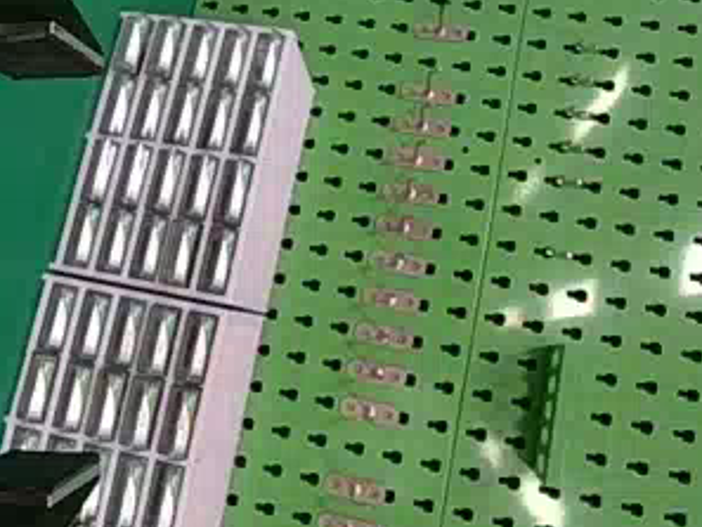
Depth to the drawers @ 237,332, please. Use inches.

23.7 inches

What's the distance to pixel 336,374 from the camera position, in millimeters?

682 millimeters

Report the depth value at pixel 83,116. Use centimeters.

60.0 centimeters

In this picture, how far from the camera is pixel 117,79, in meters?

0.610 meters

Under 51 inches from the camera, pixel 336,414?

yep

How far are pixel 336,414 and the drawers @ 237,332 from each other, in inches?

7.1 inches

